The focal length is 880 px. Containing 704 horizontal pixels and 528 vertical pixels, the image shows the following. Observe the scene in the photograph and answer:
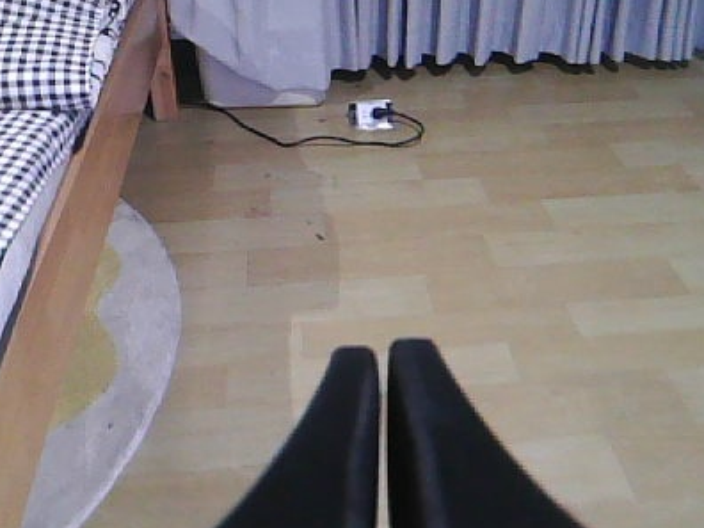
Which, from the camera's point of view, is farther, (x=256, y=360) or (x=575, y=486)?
(x=256, y=360)

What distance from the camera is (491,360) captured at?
4.645 ft

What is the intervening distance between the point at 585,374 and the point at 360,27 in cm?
139.0

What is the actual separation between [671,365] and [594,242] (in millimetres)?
364

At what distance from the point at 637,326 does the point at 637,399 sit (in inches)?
7.29

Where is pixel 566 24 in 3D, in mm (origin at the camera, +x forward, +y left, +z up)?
(2381, -593, 662)

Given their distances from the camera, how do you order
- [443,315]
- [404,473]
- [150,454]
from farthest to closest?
[443,315] > [150,454] > [404,473]

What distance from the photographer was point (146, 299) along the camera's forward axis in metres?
1.680

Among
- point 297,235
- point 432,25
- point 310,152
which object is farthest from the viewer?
point 432,25

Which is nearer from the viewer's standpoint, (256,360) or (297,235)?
(256,360)

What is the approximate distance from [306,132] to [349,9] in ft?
1.322

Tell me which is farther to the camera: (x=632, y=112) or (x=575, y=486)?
(x=632, y=112)

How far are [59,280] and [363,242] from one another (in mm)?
794

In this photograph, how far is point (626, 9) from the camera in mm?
2344

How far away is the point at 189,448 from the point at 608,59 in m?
1.716

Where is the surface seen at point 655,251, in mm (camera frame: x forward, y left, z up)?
(1680, -580, 23)

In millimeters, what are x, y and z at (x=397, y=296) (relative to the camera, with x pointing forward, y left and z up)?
(1563, -81, -57)

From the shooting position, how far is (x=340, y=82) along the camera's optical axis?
254.8 centimetres

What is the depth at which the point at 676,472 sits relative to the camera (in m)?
1.219

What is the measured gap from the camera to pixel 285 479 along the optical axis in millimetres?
89

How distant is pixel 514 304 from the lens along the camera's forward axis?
60.75 inches

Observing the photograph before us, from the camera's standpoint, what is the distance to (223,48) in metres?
2.230

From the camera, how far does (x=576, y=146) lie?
2058mm
